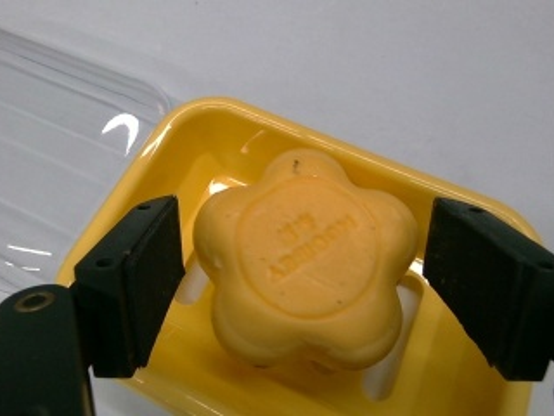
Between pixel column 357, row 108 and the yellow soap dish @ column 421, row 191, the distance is 7 cm.
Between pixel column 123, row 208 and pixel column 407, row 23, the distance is 17 cm.
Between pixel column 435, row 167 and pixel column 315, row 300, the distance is 10 cm.
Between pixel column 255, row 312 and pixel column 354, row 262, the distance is 3 cm.
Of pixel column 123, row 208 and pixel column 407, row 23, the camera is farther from pixel column 407, row 23.
